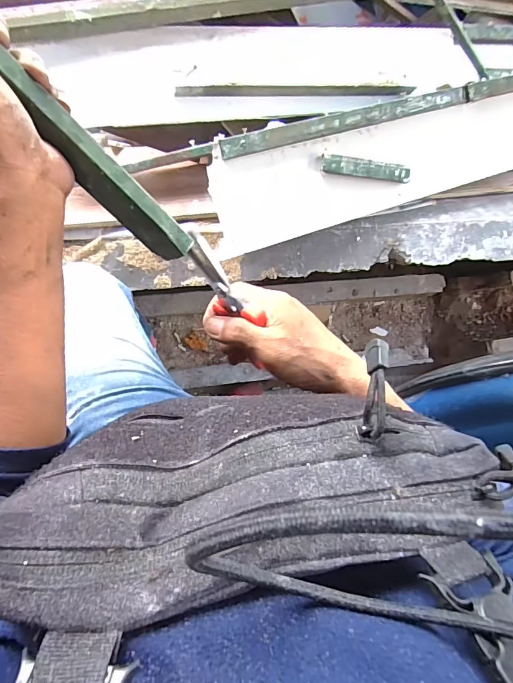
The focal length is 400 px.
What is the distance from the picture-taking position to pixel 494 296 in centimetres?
148.9

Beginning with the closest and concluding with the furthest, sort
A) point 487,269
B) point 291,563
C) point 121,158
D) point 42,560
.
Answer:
point 42,560 → point 291,563 → point 121,158 → point 487,269

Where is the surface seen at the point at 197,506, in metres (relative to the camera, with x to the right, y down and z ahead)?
(-0.026, 0.072, 0.175)

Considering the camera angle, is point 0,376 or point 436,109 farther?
point 436,109

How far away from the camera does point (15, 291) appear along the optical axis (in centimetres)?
24.8

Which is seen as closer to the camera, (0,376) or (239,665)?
(239,665)

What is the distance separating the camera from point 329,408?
0.207m

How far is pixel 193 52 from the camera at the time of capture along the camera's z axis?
0.768 m

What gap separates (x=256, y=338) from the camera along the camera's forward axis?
310 millimetres

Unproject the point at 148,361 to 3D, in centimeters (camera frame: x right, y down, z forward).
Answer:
(-15.9, 2.9, 59.2)

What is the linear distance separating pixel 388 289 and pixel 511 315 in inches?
22.63

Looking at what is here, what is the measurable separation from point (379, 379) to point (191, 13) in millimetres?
864

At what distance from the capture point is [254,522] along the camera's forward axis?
0.170 metres

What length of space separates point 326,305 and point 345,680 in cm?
118.7

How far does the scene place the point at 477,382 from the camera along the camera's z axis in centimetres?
49.0

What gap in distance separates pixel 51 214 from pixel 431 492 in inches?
10.82

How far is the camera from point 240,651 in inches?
6.15

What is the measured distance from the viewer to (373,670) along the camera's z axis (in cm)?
15.8

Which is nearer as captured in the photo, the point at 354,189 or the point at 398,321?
the point at 354,189

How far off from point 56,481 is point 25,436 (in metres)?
0.132

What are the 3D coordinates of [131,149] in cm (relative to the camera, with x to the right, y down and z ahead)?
(-29.3, -45.2, 94.4)

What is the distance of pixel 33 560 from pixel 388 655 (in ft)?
0.461

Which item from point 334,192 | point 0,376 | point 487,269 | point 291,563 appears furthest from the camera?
point 487,269
